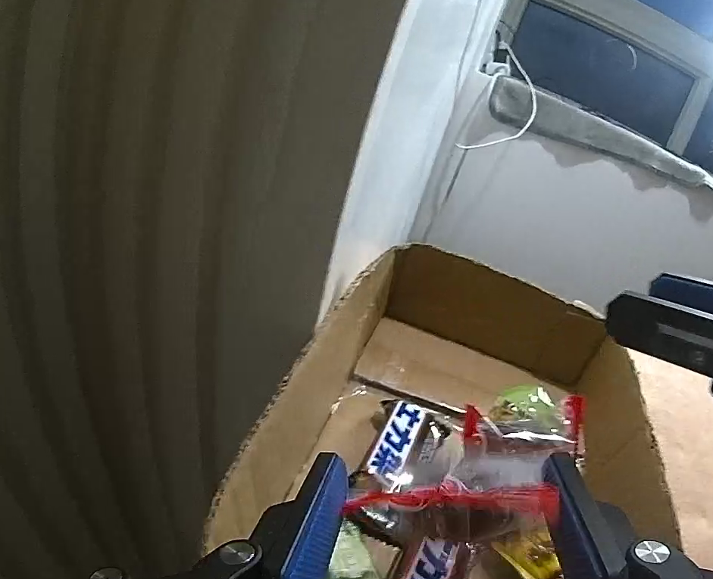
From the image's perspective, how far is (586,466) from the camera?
240 mm

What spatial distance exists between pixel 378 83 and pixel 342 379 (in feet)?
0.531

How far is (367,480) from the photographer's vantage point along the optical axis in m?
0.189

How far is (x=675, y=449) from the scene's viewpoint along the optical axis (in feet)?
0.909

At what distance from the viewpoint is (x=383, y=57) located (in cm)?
14.5

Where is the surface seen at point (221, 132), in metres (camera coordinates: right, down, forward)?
(-0.056, -0.063, 0.175)

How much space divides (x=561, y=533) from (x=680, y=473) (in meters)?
0.265

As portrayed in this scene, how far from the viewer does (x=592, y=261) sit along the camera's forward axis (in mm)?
788

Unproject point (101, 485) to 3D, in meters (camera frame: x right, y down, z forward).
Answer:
(-0.197, 0.135, 0.287)

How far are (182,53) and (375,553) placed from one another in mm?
221

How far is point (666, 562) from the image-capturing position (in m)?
0.057

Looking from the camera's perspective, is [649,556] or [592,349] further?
[592,349]

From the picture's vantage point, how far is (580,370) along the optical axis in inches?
11.93

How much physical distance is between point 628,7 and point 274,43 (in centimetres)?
155.2

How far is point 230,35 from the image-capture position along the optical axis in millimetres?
156

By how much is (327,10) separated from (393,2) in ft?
0.076

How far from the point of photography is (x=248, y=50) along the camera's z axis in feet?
0.514

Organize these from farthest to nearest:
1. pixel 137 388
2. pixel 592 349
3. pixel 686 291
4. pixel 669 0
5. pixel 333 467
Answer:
1. pixel 669 0
2. pixel 592 349
3. pixel 137 388
4. pixel 686 291
5. pixel 333 467

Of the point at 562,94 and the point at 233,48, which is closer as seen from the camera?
the point at 233,48

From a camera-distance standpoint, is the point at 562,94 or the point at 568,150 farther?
the point at 562,94

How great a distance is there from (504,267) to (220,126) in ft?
2.451

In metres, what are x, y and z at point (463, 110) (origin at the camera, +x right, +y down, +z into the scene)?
(0.168, -0.306, 0.731)

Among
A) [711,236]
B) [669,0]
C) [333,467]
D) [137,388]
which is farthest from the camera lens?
[669,0]
